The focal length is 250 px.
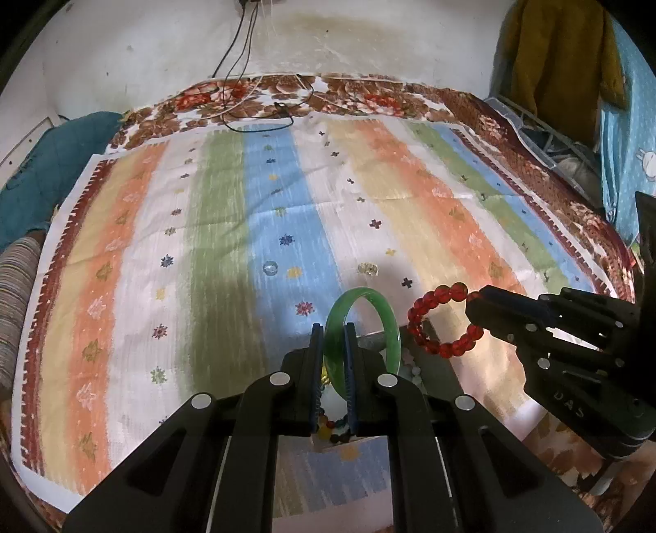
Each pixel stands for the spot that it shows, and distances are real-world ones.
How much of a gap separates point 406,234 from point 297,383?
358mm

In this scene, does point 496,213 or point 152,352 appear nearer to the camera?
point 152,352

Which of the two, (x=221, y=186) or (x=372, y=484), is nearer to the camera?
(x=372, y=484)

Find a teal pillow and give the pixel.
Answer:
(37, 171)

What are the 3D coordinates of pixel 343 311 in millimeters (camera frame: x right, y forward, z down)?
(6, 128, 21)

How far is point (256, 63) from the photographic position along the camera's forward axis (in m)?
0.670

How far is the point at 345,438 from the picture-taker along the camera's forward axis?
213mm

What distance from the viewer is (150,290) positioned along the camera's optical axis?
0.933 ft

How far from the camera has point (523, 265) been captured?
39.4cm

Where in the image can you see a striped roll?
(17, 295)

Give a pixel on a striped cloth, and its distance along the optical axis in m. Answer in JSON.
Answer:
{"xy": [205, 229], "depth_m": 0.362}

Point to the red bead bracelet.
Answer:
[441, 320]

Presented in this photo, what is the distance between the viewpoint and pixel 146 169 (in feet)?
1.482

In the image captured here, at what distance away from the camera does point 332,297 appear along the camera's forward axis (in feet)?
1.042

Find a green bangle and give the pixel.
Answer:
(371, 297)

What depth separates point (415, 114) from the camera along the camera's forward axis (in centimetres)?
76.2

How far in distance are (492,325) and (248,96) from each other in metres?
0.938

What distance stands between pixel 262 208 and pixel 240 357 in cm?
24.8

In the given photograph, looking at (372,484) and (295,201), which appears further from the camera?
(295,201)

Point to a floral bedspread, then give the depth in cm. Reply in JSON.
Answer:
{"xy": [349, 92], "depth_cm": 74.6}

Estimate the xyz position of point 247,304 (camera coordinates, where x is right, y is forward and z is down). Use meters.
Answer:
(-0.104, 0.296, 0.040)

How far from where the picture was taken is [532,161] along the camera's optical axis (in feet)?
2.453

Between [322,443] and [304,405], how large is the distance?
0.627 ft
